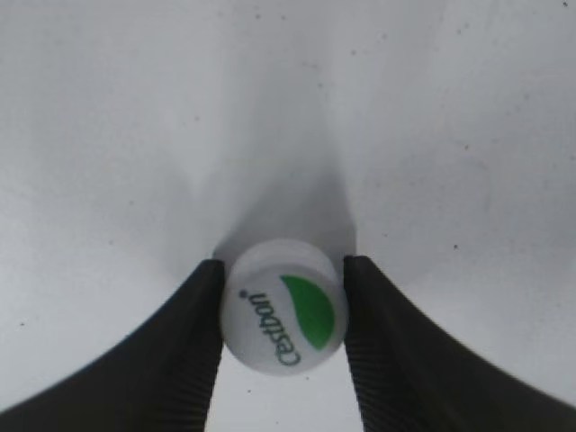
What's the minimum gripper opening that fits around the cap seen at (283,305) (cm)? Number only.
3.0
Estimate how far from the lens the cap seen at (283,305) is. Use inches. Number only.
4.1
